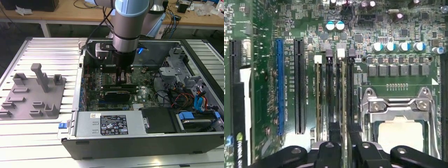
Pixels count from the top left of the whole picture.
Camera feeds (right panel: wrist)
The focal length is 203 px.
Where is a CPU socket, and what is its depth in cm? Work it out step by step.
Pixel: (397, 126)
Edges: (361, 122), (436, 122)
Size in pixels = 436 - 361 = 75 px
Real size ~ 7.2 cm
Distance = focal length * real size / size in pixels = 203 * 7.2 / 75 = 19.5 cm
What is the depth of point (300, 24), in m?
0.198
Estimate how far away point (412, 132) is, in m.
0.192
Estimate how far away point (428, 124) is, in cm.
19.4
